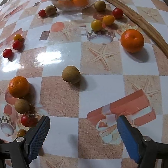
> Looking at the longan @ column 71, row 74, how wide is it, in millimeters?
Somewhere near 28 millimeters.
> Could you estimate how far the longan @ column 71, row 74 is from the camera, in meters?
Around 0.143 meters.
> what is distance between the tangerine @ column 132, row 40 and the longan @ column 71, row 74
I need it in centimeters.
Somewhere around 10.2 centimeters.
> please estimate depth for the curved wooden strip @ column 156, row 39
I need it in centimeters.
14.6 centimeters from the camera.
